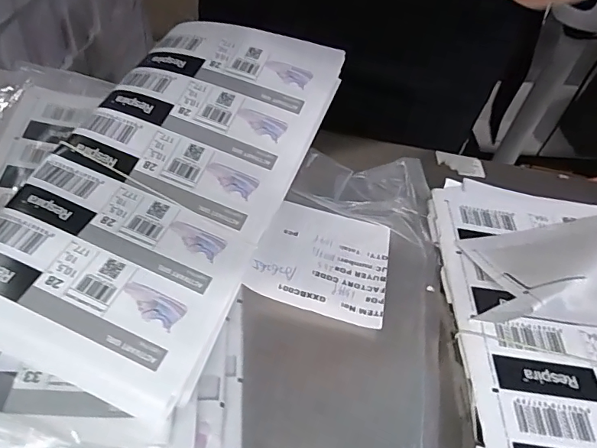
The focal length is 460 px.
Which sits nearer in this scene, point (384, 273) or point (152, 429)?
point (152, 429)

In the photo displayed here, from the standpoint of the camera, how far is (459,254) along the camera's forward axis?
0.29 metres

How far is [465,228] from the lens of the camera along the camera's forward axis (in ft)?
1.02

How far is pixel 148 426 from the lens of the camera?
18.9 centimetres

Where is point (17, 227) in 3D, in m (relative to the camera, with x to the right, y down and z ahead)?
(-0.146, 0.002, 0.224)

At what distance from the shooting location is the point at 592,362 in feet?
0.87

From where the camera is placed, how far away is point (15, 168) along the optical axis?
0.901ft

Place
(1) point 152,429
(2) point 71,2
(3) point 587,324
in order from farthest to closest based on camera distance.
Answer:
(2) point 71,2 > (3) point 587,324 > (1) point 152,429

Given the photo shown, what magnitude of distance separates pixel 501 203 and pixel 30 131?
32.9 cm

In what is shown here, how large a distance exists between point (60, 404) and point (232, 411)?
77 millimetres

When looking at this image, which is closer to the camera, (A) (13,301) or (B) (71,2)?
(A) (13,301)

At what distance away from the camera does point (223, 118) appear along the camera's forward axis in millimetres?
277

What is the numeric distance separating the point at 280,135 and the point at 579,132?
1.04 meters

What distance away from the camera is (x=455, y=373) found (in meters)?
0.27

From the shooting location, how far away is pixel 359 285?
0.913 feet

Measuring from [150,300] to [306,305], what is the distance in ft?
0.30

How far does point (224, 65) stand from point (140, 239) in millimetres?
133

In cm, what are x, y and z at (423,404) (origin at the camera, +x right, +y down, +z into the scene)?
(6.3, 9.2, 24.4)

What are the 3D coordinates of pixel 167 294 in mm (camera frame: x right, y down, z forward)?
(-63, 34, 216)

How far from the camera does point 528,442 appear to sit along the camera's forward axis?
23.3 centimetres

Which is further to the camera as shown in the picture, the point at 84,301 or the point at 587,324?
the point at 587,324

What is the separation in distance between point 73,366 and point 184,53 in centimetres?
21.0

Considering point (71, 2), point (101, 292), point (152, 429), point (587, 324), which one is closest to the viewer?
point (152, 429)
